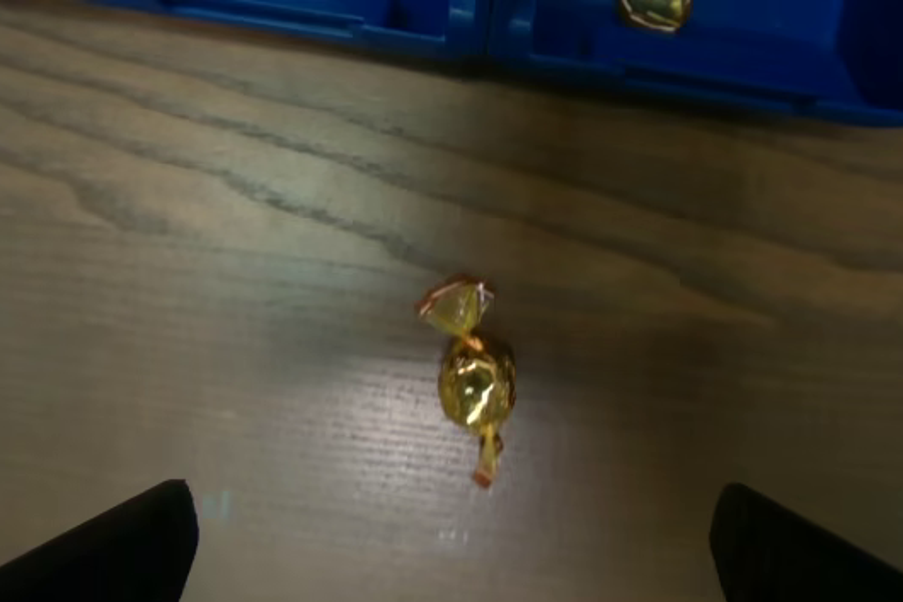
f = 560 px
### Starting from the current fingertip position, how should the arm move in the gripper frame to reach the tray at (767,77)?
6.9 cm right / 6.1 cm up / 6.5 cm forward

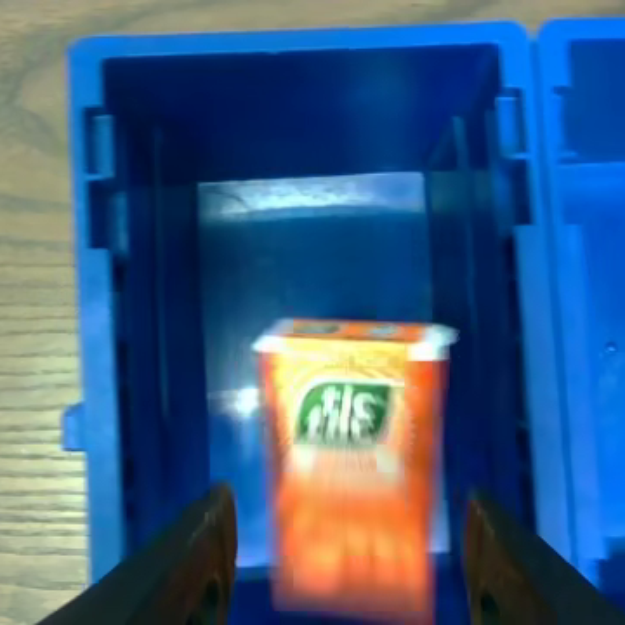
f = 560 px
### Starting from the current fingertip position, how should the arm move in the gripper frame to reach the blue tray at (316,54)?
0.9 cm left / 7.1 cm up / 6.3 cm forward

